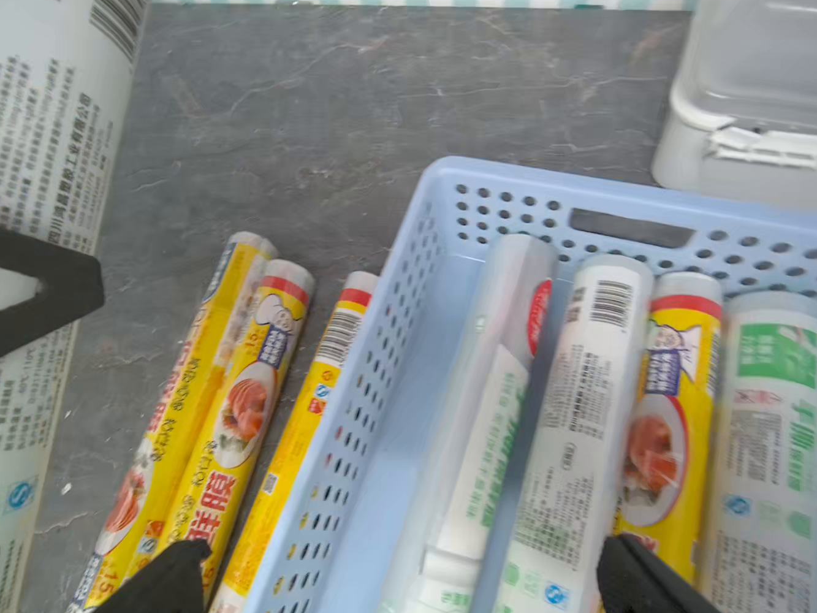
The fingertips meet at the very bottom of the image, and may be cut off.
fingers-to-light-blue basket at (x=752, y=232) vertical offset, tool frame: 3.6 cm up
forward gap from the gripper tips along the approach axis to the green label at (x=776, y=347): 13.6 cm
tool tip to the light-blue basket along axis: 16.2 cm
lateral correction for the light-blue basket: Right
